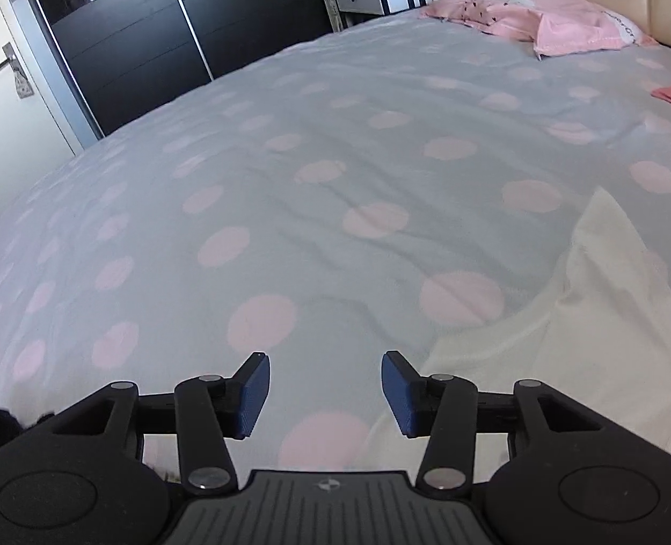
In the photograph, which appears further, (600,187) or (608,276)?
(600,187)

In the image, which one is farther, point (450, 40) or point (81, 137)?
point (81, 137)

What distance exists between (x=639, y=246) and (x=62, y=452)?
1.467ft

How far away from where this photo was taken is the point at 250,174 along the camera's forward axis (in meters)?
0.596

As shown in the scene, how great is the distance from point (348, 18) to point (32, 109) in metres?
1.701

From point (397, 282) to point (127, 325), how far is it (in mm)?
308

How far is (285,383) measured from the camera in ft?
1.052

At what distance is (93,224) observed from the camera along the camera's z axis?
640 millimetres

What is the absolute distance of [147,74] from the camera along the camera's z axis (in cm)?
175.3

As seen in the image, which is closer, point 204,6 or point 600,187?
point 600,187

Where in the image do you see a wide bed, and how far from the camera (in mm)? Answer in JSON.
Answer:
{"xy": [326, 187], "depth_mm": 514}

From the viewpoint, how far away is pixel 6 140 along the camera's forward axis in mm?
1533

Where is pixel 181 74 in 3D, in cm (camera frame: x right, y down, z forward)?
(-81.2, -104.4, 182.9)

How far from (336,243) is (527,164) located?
262mm

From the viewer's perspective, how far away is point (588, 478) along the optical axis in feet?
0.178

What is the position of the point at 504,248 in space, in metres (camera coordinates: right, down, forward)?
(0.165, -0.023, 0.367)

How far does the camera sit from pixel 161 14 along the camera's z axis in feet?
5.245

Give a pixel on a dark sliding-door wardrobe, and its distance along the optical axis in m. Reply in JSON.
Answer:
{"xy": [154, 4], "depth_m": 1.551}

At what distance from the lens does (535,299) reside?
31.6cm
